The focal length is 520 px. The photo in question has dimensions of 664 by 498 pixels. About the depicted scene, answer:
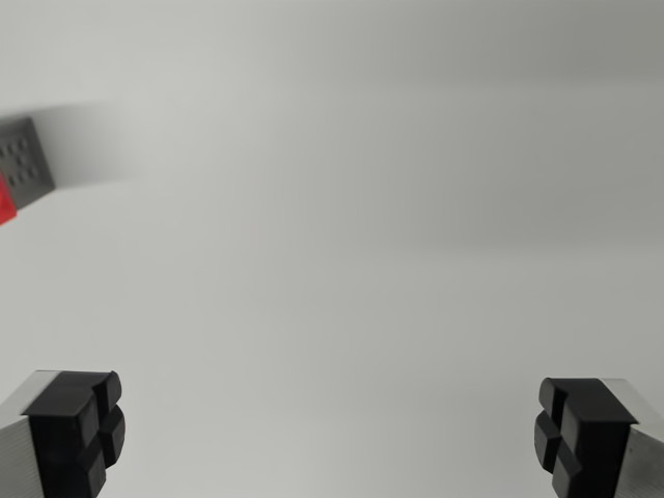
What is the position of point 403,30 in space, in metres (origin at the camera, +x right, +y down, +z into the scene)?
(0.042, -0.147, 0.354)

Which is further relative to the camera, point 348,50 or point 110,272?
point 110,272

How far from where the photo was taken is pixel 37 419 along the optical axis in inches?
3.48

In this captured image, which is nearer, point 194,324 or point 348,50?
point 348,50

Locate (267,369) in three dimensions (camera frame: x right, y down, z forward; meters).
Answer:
(-0.062, 0.102, 0.450)

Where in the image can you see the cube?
(23, 166)

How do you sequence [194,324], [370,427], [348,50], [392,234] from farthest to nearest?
[370,427] > [194,324] > [392,234] > [348,50]

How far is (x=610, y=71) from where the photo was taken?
1.190 feet

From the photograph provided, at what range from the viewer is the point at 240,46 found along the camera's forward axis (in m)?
0.358

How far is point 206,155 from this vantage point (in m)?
0.384

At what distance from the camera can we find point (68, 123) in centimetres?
37.7

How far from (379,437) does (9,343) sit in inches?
12.80

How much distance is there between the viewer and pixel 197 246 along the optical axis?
1.343 ft

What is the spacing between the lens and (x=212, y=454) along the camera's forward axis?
0.483 meters

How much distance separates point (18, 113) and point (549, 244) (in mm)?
402

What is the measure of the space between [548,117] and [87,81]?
0.323m

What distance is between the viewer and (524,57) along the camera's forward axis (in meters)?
0.360

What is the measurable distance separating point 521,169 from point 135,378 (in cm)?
35.8
